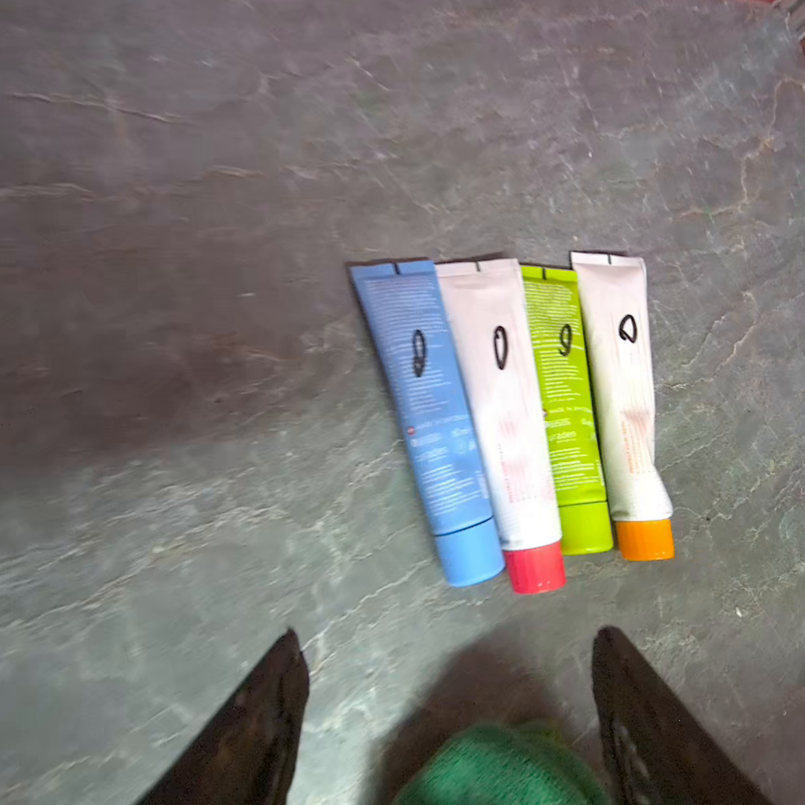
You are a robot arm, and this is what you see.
How far is the green cloth near (497, 766) displaced vertically from the end effector's aim, in the end effector frame, in centimeters?
12.0 centimetres down
how far ahead along the gripper direction is the small blue plastic toothpaste tube near (397, 289)
Give it in centimeters.
16.6 centimetres
How far in the gripper's pointing direction does the green cloth near (497, 766) lie beyond the fingertips, in centimeters?
3.8 centimetres
Sideways and up-down adjustment to point the claw at the small blue plastic toothpaste tube near (397, 289), in centimeters?
2.7 centimetres to the left; 2.6 centimetres up
What is the lateral distance, with direction, from the gripper tips to the green cloth near (497, 766), in centimeters?
1.9 centimetres to the right
